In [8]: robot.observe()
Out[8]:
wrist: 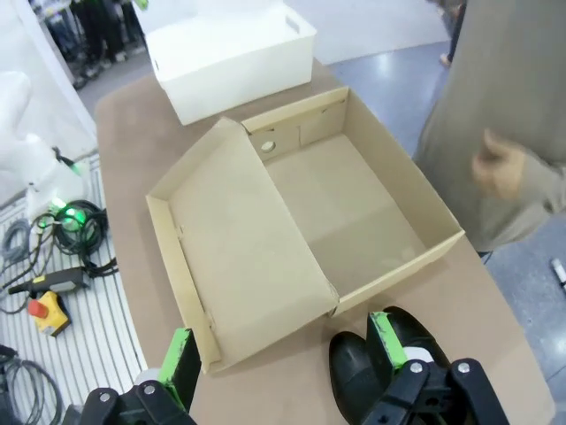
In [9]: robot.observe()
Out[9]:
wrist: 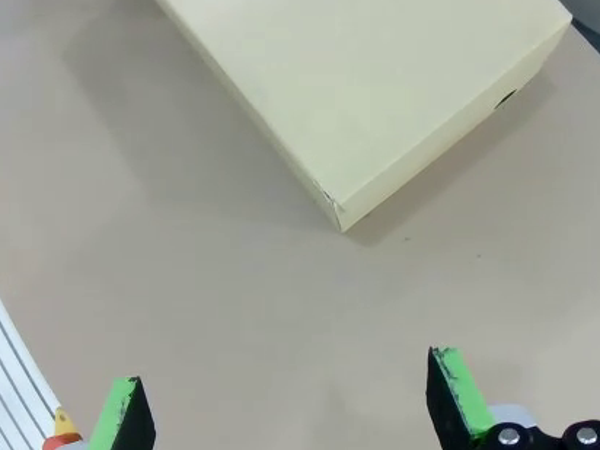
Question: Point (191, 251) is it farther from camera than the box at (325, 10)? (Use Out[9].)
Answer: Yep

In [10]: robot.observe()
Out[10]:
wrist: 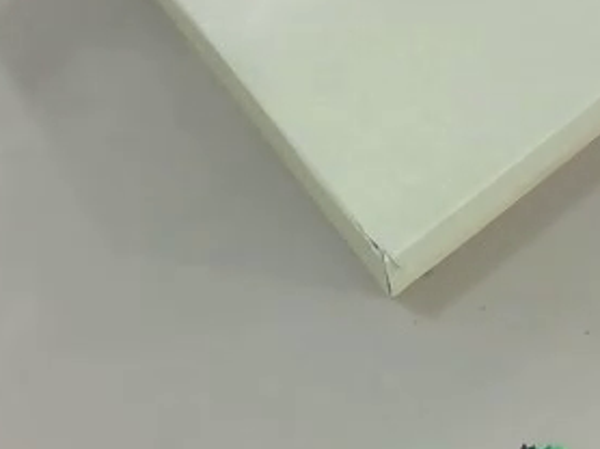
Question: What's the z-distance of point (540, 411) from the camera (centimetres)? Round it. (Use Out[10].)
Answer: Close to 42 centimetres.

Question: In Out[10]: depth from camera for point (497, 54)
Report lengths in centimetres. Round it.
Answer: It's roughly 34 centimetres from the lens.

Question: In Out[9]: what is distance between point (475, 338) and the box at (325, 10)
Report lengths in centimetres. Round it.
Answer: About 28 centimetres, straight-line.

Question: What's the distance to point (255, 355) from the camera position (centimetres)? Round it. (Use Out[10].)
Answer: About 45 centimetres from the camera.

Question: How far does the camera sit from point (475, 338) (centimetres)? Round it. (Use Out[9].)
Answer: The camera is 41 centimetres from point (475, 338).

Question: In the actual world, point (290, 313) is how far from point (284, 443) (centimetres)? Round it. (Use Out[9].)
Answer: Estimated: 11 centimetres.

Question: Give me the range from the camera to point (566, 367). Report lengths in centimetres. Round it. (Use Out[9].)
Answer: About 40 centimetres from the camera.

